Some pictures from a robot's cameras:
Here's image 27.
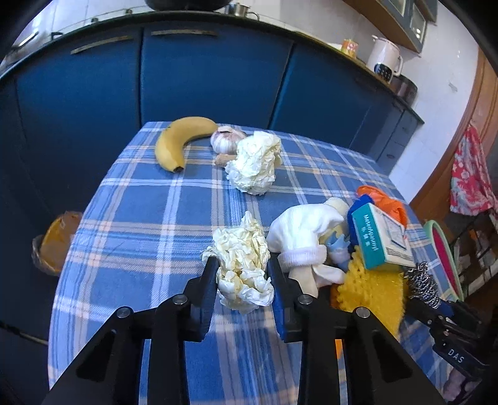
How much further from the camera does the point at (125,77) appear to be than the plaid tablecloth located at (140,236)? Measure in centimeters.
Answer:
13.3
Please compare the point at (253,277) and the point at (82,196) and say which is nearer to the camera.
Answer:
point at (253,277)
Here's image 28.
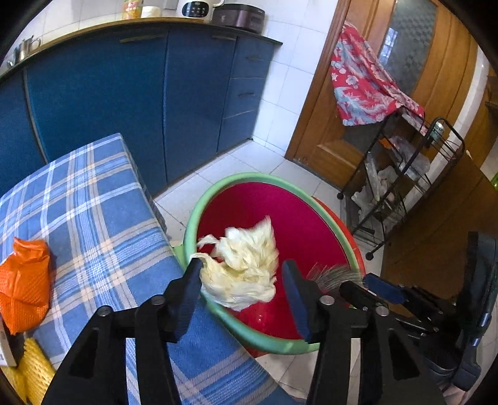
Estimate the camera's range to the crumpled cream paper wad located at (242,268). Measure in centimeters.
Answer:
13.6
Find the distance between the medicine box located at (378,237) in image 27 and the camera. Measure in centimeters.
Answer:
11.3
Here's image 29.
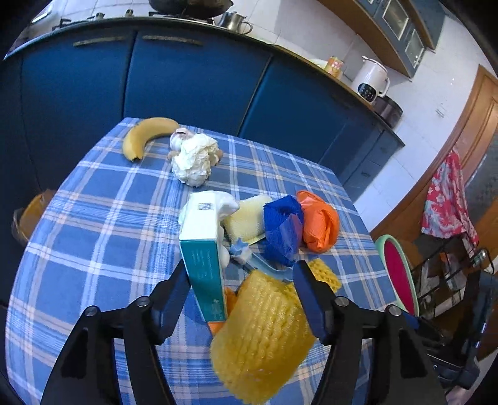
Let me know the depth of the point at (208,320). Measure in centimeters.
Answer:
13.3
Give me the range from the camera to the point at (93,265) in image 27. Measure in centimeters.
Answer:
12.4
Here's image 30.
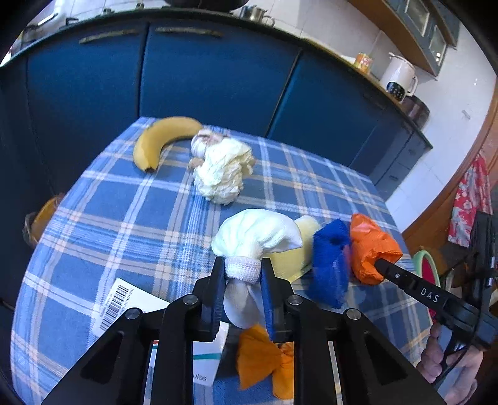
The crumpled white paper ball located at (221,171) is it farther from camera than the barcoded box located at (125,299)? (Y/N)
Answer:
Y.
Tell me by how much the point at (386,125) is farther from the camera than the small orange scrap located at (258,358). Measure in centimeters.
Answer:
51.3
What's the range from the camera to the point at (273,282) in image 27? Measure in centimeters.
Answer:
9.8
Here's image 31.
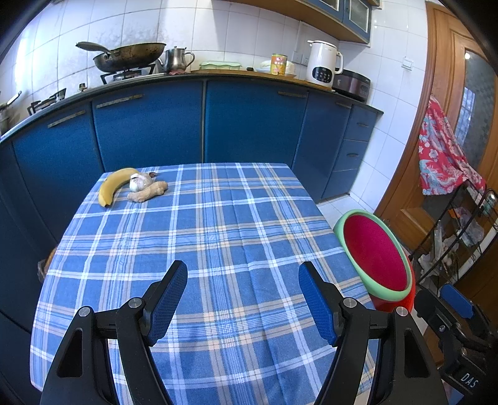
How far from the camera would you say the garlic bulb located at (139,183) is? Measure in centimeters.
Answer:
37.1
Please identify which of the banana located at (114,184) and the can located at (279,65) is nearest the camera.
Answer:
banana
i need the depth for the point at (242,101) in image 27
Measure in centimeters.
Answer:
46.2
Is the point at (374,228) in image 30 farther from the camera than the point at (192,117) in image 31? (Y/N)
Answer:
N.
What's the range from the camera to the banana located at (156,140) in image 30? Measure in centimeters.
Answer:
22.4
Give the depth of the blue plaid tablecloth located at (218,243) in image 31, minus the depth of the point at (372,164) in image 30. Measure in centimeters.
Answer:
-51.4
